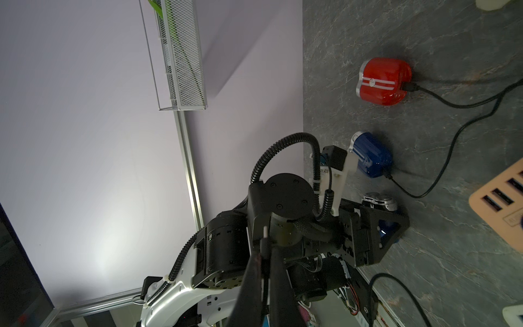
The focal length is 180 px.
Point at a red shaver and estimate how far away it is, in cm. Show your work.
Location: (382, 80)
Endpoints: (358, 76), (402, 84)
Span in the image = √((402 − 358)² + (84 − 76)²) = 45 px
Real span ≈ 6.1 cm
Depth = focal length × real span ÷ span in the image = 180 × 6.1 ÷ 45 = 24.4 cm
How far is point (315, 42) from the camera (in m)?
0.462
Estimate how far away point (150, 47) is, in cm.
51.2
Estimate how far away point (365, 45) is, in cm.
30.4
